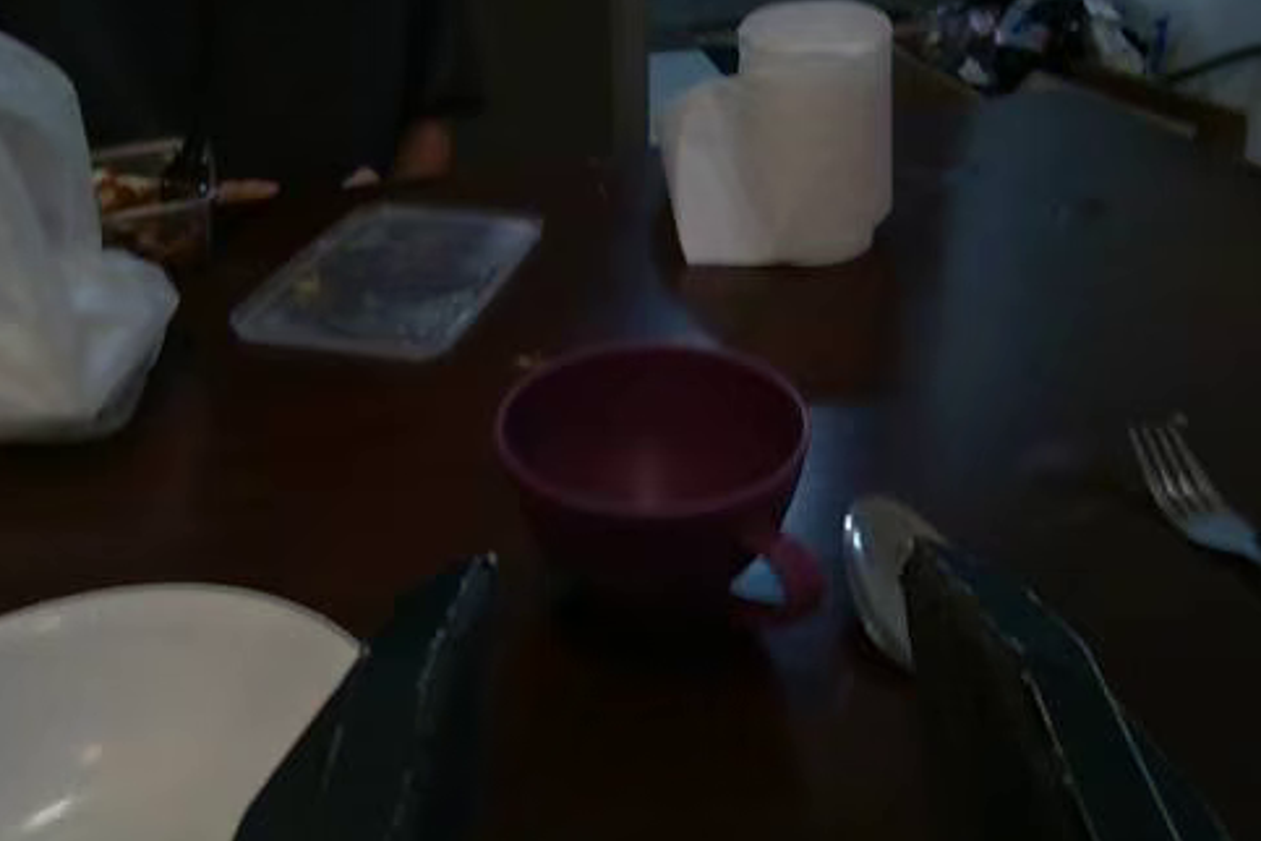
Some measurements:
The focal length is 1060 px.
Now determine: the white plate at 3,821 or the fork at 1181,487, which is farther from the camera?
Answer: the fork
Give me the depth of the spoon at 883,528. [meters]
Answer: around 0.336 meters
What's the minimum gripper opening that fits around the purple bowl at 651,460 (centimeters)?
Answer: around 7.8 centimeters
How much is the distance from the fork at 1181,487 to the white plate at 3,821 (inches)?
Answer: around 15.3 inches
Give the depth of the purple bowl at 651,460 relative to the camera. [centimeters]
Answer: around 35.8 centimeters
